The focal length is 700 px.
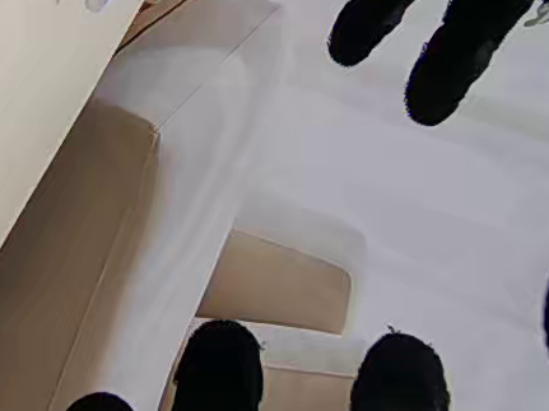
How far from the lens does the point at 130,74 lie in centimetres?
72.4

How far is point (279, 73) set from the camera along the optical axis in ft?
2.515

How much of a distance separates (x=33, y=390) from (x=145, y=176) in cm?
21.7

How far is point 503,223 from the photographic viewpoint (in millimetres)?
715

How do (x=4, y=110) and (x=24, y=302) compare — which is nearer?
(x=4, y=110)

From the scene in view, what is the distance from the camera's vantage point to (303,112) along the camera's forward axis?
74.4 cm

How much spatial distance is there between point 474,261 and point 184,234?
0.273 m

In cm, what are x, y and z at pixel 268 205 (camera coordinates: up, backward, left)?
(0.1, -67.3, 0.9)

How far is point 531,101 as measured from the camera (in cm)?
81.2

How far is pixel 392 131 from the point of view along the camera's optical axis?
0.752 m

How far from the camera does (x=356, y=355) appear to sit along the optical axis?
60.2cm

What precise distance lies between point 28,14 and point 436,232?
46.4cm

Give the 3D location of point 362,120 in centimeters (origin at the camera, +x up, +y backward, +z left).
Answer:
(9.3, -75.3, -9.0)

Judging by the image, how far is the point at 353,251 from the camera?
2.187 ft

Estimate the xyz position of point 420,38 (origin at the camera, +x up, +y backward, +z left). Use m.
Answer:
(0.199, -0.834, -0.170)

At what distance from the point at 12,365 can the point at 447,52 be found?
17.75 inches

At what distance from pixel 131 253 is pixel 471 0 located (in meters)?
0.441

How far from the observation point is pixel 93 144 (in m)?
0.665

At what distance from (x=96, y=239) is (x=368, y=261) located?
250 millimetres
